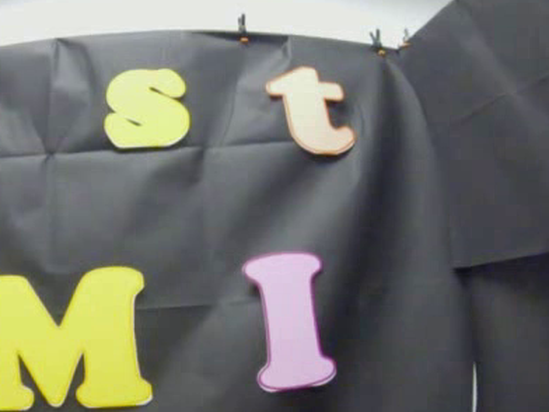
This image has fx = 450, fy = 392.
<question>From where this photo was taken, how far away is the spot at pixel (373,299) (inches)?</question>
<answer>The spot at pixel (373,299) sits about 37.0 inches away.</answer>
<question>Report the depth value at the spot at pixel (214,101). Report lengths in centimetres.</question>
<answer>106.0 centimetres or so.</answer>
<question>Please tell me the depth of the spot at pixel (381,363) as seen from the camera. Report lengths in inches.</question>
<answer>Approximately 34.6 inches.</answer>
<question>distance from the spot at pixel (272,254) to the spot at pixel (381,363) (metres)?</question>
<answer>roughly 0.348 metres</answer>
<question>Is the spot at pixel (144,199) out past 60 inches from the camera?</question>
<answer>no</answer>
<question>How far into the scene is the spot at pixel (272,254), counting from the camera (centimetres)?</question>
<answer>I'd say 91.5 centimetres.</answer>
